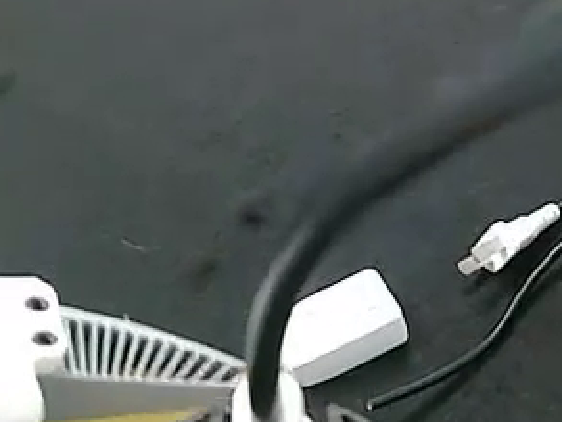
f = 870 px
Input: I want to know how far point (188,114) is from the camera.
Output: Approx. 46.4 cm
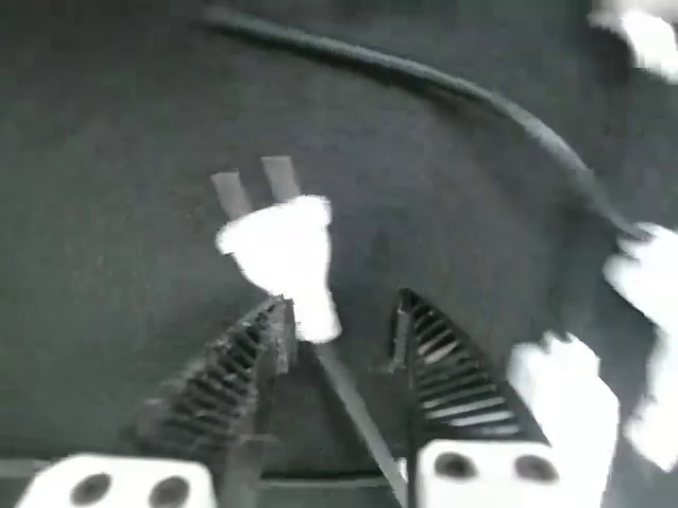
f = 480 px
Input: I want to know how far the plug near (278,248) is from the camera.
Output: Approx. 13.8 cm
